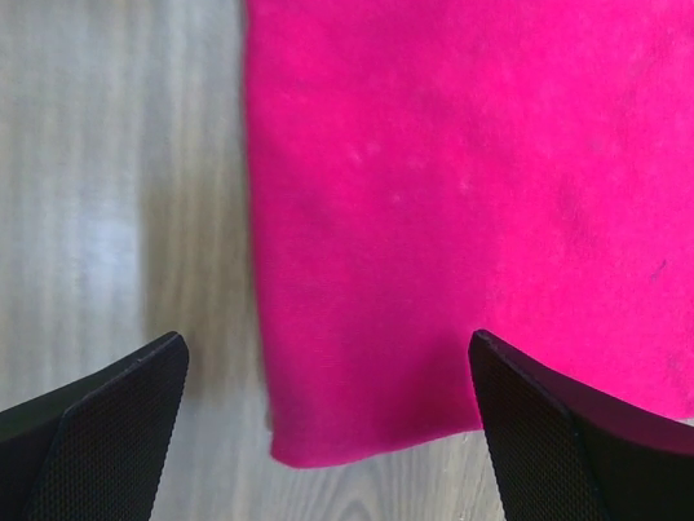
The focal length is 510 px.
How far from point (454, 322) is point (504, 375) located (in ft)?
0.15

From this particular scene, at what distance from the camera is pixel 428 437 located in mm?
166

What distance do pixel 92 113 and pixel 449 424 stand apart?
0.14m

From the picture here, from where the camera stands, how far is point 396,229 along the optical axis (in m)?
0.15

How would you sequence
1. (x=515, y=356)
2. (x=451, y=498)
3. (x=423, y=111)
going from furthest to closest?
(x=451, y=498)
(x=423, y=111)
(x=515, y=356)

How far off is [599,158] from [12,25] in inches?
6.73

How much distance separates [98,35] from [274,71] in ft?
0.16

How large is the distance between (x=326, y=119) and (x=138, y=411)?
0.293 feet

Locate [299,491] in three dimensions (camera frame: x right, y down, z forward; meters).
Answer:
(-0.017, 0.081, 0.175)

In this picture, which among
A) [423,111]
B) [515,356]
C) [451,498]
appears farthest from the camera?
[451,498]

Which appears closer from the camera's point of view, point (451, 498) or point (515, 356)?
point (515, 356)

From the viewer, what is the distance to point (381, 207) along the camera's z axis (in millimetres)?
150

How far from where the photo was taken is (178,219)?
15.1 centimetres

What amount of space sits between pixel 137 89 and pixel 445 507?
0.576ft

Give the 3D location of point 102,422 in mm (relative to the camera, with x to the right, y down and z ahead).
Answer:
(-48, 32, 98)

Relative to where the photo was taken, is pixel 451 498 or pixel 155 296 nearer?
pixel 155 296

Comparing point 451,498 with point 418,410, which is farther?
point 451,498

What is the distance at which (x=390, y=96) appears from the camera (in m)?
0.14

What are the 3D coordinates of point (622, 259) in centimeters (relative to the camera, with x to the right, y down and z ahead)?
(9.0, 0.0, 16.6)

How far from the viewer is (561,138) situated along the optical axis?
0.15 m

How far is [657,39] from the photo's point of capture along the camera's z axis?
6.07 inches

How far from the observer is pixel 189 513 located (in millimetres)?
169

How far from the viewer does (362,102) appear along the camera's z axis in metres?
0.14
